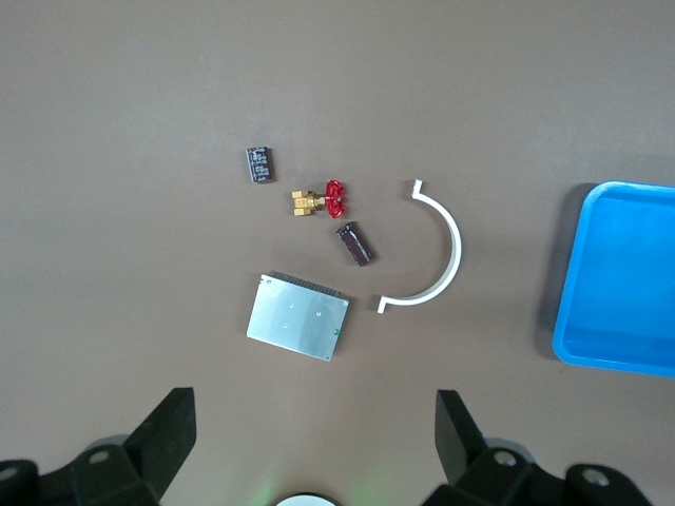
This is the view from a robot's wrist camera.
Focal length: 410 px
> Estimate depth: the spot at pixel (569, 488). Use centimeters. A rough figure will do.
10 centimeters
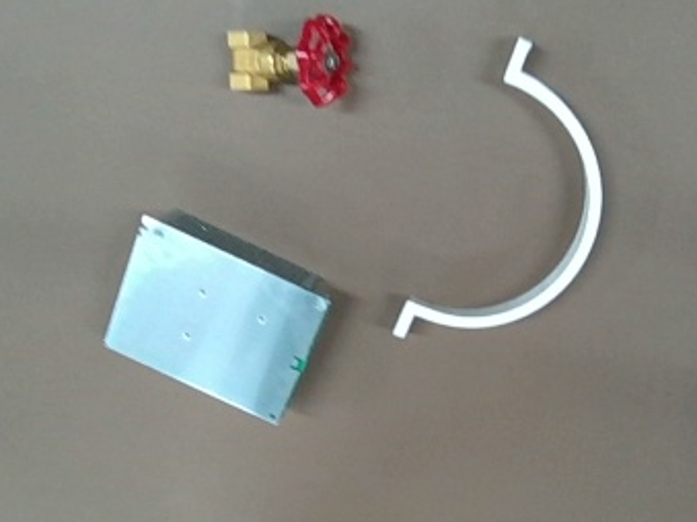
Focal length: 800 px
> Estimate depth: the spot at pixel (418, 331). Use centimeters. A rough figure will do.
54 centimeters
